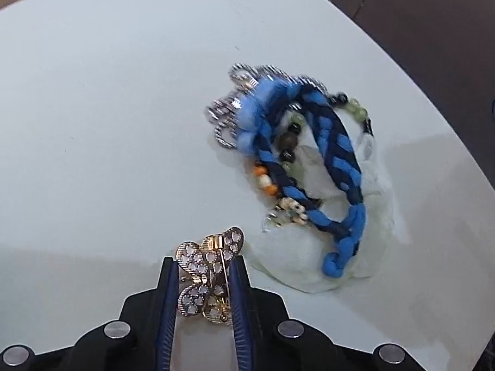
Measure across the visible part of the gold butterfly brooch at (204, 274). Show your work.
Actual size ≈ 3.4 cm
Edge pixels: (198, 316), (210, 235)
Apparent size = √((210 - 198)² + (316 - 235)²) = 82 px
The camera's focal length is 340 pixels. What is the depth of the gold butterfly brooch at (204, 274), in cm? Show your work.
Depth = focal length × actual size / apparent size = 340 × 3.4 / 82 = 14.1 cm
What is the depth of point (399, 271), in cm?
14.7
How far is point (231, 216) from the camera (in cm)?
14.9
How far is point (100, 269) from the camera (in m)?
0.13
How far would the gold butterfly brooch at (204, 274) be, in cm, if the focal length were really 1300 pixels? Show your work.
Depth = focal length × actual size / apparent size = 1300 × 3.4 / 82 = 53.9 cm
